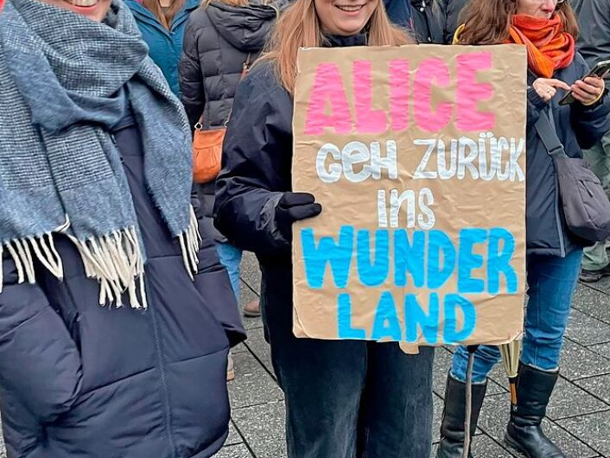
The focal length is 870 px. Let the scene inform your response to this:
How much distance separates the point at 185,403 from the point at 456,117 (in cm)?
92

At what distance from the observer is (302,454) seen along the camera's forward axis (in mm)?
2316

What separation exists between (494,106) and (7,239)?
45.2 inches

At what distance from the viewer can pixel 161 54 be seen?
4.81 m

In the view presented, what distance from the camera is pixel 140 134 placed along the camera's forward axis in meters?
1.99

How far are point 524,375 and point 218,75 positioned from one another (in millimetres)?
1932

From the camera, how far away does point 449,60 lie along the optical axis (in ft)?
6.88

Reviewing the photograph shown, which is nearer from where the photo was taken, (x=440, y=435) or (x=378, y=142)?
(x=378, y=142)

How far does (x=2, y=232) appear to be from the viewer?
1773 mm

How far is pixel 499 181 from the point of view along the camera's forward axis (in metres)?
2.07

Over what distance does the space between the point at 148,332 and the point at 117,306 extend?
0.09 m

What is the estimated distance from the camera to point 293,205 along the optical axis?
2.06 m

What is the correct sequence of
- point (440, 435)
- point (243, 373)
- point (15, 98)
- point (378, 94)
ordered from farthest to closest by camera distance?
point (243, 373)
point (440, 435)
point (378, 94)
point (15, 98)

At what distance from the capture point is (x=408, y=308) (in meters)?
2.10

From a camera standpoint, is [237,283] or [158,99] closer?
[158,99]

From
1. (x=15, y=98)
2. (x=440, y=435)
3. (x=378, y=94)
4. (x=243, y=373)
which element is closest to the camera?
(x=15, y=98)

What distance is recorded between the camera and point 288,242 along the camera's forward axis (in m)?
2.12

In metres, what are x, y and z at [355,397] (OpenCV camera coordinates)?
(0.13, 0.44, 2.29)

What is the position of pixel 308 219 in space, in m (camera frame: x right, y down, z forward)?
(0.01, -0.02, 2.08)

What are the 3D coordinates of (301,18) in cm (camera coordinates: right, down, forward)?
(-1, -56, 230)

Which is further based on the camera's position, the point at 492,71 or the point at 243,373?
the point at 243,373

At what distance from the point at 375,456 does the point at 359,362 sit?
0.31m

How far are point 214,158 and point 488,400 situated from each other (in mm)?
1641
